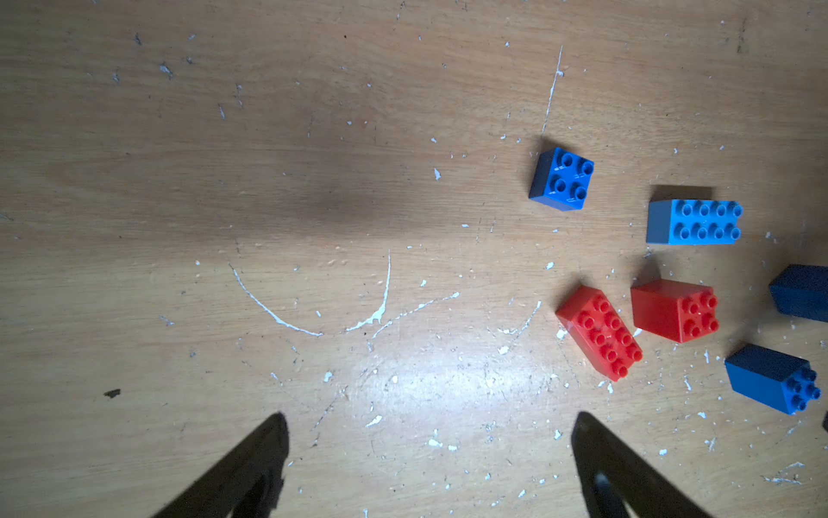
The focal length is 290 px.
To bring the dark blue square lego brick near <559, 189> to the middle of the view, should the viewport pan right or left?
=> right
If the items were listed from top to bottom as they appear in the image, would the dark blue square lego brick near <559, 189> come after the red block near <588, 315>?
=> no
